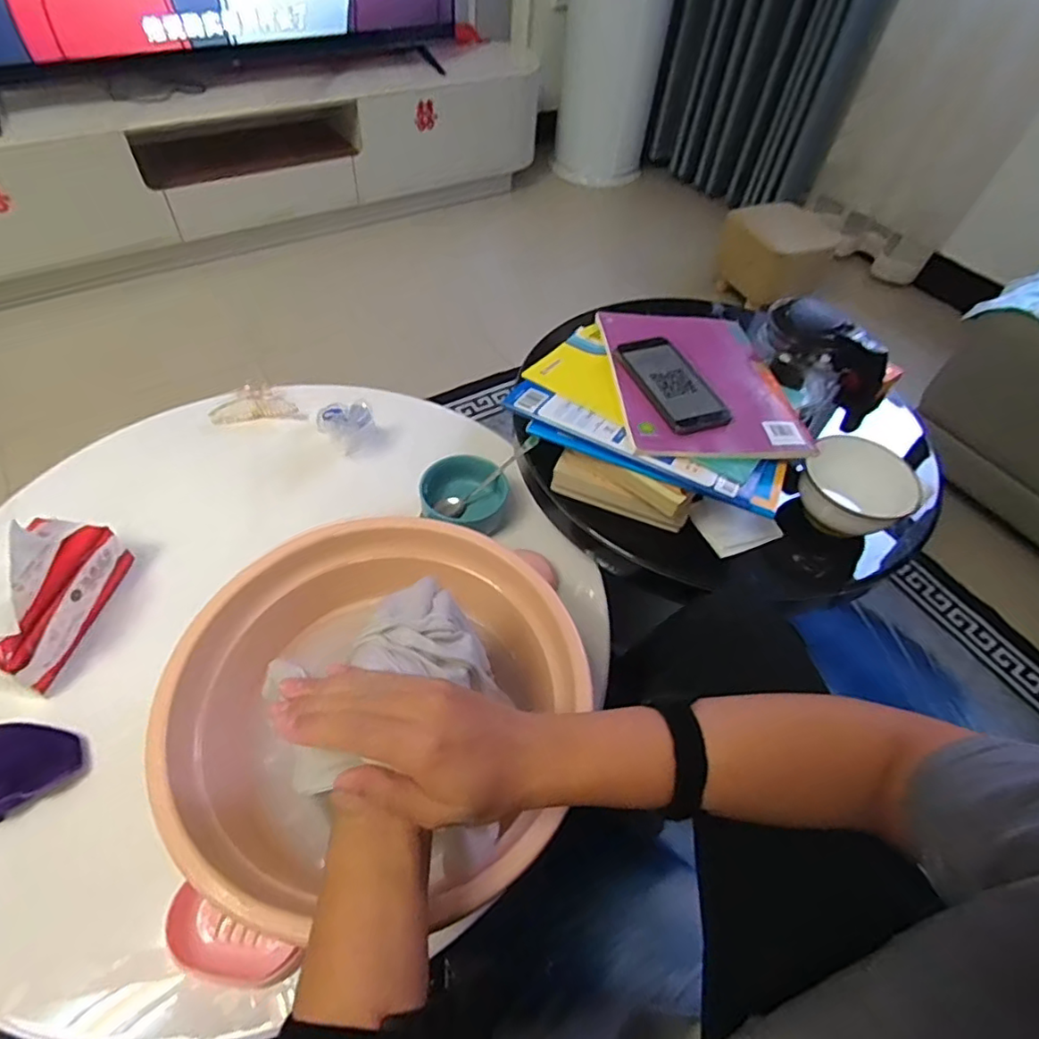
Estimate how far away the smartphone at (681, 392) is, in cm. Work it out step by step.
Edges: (637, 340), (709, 430)
Real size across the view ~ 13.9 cm
Size in pixels = sqrt((709 - 637)**2 + (430 - 340)**2) = 115 px
Focal length ~ 590 px
Depth = focal length * real size / size in pixels = 590 * 13.9 / 115 = 71.3 cm
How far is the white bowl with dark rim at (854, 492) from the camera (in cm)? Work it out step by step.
Edges: (798, 487), (923, 487)
Real size across the view ~ 15.5 cm
Size in pixels = 923 - 798 = 125 px
Depth = focal length * real size / size in pixels = 590 * 15.5 / 125 = 73.2 cm
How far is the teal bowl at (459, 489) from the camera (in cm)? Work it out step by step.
Edges: (419, 493), (511, 493)
Real size across the view ~ 12.2 cm
Size in pixels = 511 - 419 = 92 px
Depth = focal length * real size / size in pixels = 590 * 12.2 / 92 = 78.2 cm
